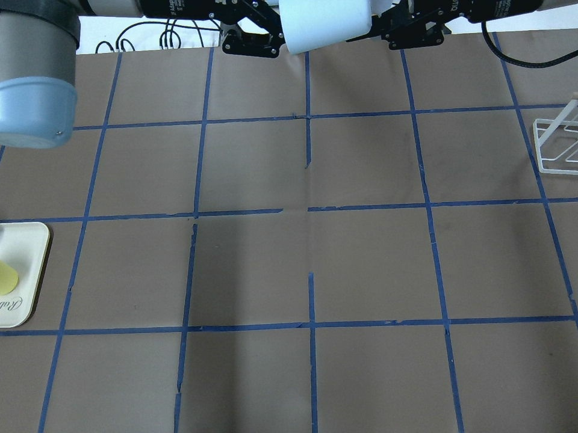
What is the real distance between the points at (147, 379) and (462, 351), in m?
0.569
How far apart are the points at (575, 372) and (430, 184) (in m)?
0.428
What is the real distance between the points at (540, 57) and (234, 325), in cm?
95.0
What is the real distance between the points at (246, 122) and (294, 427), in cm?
64.9
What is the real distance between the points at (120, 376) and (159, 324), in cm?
11.1
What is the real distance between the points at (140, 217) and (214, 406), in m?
0.416
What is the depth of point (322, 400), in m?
0.727
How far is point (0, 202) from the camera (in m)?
0.937
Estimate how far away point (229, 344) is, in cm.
77.8
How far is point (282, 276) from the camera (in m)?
0.828
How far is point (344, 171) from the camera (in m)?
0.915
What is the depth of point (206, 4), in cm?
38.8
